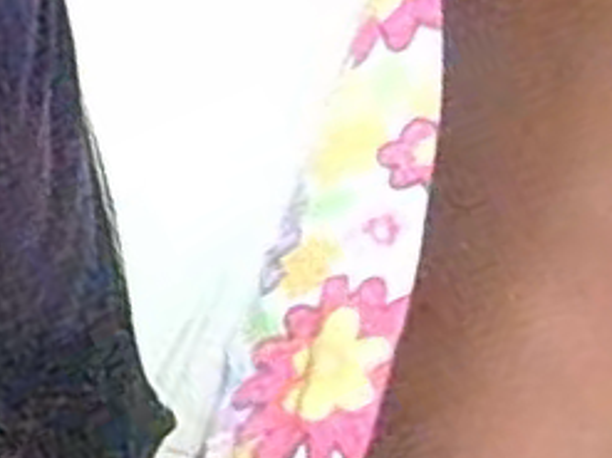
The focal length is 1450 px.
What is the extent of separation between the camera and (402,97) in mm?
895

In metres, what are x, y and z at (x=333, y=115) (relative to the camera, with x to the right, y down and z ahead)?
(0.017, -0.072, 0.915)

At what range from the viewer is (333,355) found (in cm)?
77.9

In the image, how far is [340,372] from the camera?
775mm

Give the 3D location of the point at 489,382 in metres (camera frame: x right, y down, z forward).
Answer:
(0.030, 0.025, 0.237)

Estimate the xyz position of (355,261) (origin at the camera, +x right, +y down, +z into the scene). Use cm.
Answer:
(2.8, 1.8, 83.0)

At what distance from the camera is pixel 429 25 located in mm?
917

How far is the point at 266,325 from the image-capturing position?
32.54 inches

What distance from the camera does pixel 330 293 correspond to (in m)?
0.818

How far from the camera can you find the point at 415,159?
86.4 centimetres

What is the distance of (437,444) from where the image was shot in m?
0.240

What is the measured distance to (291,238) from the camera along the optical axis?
0.864m
